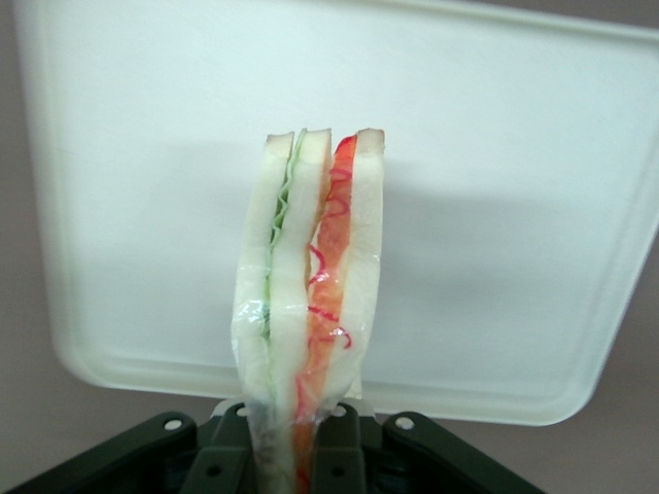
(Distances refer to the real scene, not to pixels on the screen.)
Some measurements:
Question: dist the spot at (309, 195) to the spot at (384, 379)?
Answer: approximately 20.7 cm

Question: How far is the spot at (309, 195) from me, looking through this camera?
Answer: approximately 12.9 cm

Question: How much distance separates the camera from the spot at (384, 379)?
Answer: approximately 29.6 cm

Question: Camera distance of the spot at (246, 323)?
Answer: approximately 11.7 cm

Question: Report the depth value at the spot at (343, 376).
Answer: approximately 11.5 cm

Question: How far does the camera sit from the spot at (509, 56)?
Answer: approximately 22.8 cm

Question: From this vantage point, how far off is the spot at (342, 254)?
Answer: approximately 12.2 cm

